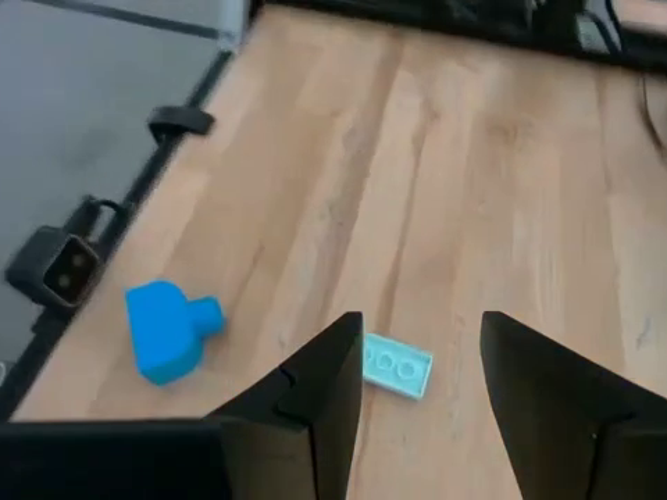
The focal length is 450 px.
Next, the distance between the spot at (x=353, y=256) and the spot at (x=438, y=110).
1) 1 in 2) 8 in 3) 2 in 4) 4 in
2
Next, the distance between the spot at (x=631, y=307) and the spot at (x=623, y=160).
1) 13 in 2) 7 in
2
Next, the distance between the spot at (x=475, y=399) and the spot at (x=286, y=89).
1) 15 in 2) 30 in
1
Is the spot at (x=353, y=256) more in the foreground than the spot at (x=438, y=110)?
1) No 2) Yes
2
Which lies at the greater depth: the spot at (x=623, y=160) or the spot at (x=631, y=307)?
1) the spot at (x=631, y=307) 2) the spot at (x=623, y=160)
2
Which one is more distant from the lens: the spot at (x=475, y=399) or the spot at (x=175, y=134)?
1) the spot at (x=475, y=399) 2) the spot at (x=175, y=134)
2
